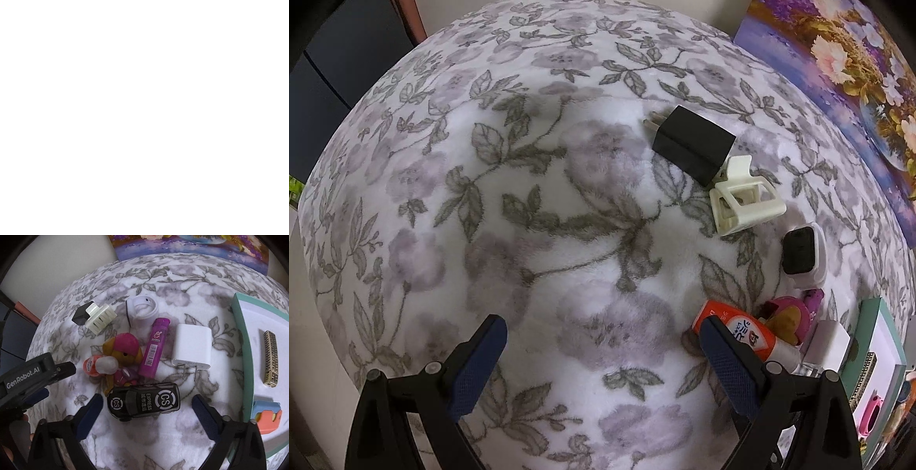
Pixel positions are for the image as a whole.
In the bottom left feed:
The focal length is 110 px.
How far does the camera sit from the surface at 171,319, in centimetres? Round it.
About 15 cm.
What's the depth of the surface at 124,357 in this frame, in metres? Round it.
About 0.12 m.
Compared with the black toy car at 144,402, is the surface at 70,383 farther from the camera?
Yes.
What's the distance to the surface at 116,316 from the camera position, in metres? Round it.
About 0.18 m.
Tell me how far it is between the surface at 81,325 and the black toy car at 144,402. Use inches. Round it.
About 8 in.
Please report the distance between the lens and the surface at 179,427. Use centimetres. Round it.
About 10 cm.
